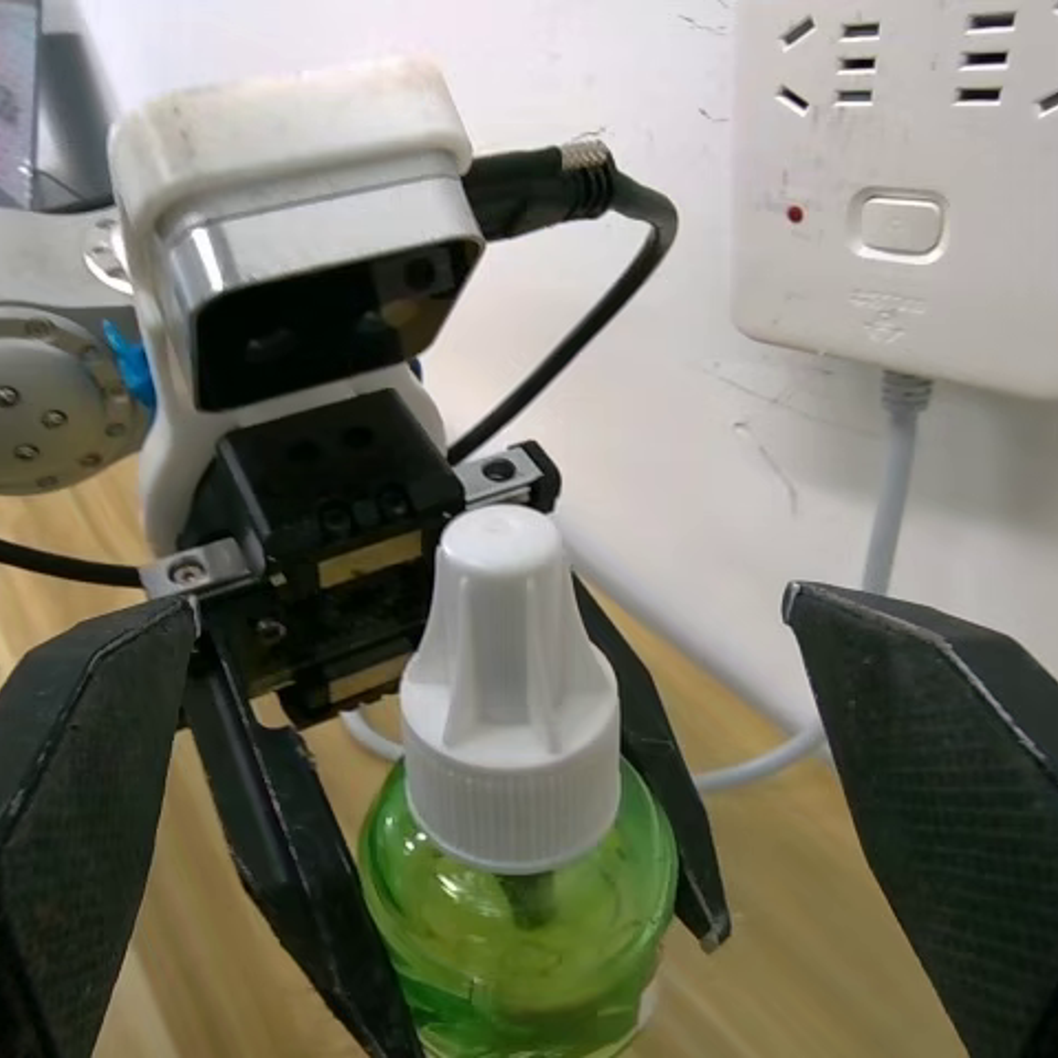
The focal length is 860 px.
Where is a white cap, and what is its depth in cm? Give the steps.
Pixel: (512, 726)
Edge pixels: (495, 508), (521, 873)
Size in the image = √((521 - 495)² + (873 - 508)²) = 366 px
Actual size ≈ 4.4 cm
Distance = focal length · actual size / size in the image = 860 · 4.4 / 366 = 10.3 cm
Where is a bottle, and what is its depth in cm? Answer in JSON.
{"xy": [516, 854], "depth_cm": 10.1}
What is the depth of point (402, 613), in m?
0.164
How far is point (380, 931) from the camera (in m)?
0.115
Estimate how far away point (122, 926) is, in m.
0.078
